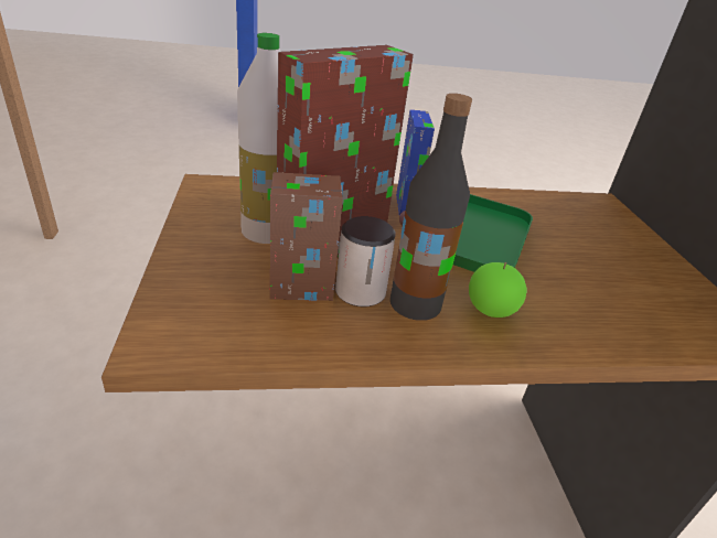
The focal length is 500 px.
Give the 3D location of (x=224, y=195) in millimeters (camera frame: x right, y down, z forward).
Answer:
(-249, -138, 931)

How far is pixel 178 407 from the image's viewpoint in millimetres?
1408

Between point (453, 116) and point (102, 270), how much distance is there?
5.500 feet

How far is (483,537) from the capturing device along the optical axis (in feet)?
3.939

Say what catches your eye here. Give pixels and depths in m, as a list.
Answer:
- bottle (434, 219): 0.606 m
- can (364, 260): 0.660 m
- box (303, 235): 0.646 m

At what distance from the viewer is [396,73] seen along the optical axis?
679 mm

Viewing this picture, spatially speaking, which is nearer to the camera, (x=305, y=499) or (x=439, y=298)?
(x=439, y=298)

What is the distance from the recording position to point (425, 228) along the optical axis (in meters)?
0.616

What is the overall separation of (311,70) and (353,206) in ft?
0.755

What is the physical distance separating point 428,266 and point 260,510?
0.855 metres

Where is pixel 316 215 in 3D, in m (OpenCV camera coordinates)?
(-0.054, -0.069, 0.630)

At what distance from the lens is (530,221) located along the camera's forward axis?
0.947 metres

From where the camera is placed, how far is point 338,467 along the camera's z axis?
4.290ft

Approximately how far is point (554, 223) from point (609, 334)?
0.319 m

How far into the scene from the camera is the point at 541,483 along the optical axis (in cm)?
132.8

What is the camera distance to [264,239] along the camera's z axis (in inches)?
31.93
